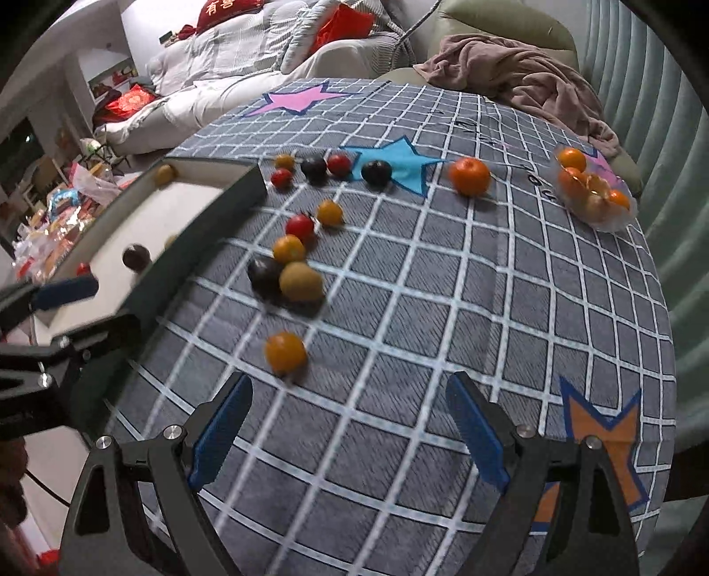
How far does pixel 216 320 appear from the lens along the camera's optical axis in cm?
17.5

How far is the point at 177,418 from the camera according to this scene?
5.48 inches

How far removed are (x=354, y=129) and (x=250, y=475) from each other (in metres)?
0.379

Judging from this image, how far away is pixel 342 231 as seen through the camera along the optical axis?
0.208m

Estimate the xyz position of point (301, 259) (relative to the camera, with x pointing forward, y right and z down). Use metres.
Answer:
(0.192, -0.033, -0.031)

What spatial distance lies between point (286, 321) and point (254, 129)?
353 millimetres

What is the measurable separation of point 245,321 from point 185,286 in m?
0.070

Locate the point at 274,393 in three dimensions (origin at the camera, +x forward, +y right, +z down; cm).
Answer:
(14.7, -4.3, 5.2)

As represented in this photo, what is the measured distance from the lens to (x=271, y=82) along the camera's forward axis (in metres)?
0.851

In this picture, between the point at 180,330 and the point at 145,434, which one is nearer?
the point at 145,434

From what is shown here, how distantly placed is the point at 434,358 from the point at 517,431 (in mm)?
84

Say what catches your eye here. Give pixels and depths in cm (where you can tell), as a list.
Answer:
- kiwi (300, 281): 16.2 cm
- brown blanket (523, 75)
- tangerine (469, 176): 20.3 cm
- dark plum (262, 276): 16.9 cm

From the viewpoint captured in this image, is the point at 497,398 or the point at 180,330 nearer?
the point at 497,398

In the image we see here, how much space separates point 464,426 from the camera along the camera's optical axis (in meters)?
0.088

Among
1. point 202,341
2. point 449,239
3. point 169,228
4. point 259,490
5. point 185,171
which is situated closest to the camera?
point 259,490

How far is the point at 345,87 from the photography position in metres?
0.439

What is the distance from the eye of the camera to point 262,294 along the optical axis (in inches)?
7.19

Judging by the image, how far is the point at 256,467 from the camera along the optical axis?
0.410ft
